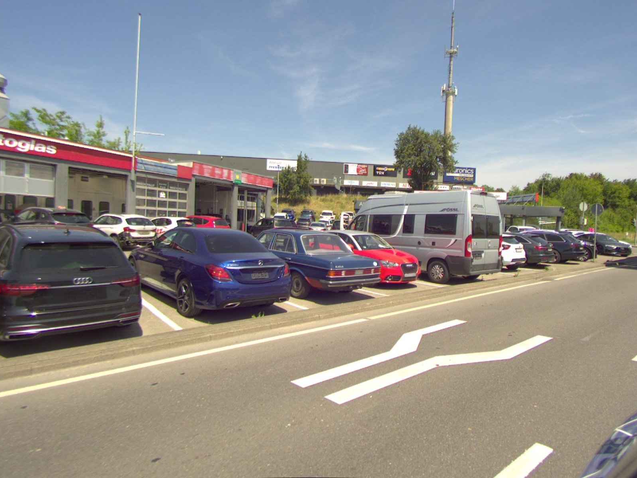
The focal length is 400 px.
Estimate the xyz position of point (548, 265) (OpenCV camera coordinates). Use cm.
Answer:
(974, 109, 1693)

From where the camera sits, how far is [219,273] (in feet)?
20.4

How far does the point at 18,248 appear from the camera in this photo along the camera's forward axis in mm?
4748

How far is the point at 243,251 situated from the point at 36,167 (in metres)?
20.5

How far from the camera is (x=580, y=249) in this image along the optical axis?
18.5 m

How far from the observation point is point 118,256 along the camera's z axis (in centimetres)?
531

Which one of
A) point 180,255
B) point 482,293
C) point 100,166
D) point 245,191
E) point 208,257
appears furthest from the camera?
point 245,191

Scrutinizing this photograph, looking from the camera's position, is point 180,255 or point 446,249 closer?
point 180,255

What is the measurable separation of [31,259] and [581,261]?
21944 millimetres

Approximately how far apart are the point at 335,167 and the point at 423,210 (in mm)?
68695

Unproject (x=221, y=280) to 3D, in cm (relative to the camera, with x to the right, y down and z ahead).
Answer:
(-151, 63, 616)

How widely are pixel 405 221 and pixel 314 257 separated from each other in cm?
530

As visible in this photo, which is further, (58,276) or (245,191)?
(245,191)

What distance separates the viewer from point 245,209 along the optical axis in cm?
4162

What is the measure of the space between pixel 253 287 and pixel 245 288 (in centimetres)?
14

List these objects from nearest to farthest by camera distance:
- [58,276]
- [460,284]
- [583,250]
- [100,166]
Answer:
[58,276], [460,284], [583,250], [100,166]

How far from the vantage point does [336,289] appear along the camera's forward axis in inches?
326

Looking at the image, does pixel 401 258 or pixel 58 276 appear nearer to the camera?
pixel 58 276

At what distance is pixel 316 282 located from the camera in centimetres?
820

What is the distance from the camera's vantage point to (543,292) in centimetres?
1003

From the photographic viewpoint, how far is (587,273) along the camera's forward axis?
1484 centimetres

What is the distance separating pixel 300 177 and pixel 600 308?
60673 millimetres

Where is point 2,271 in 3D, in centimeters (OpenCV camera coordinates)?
(-378, 37, 466)
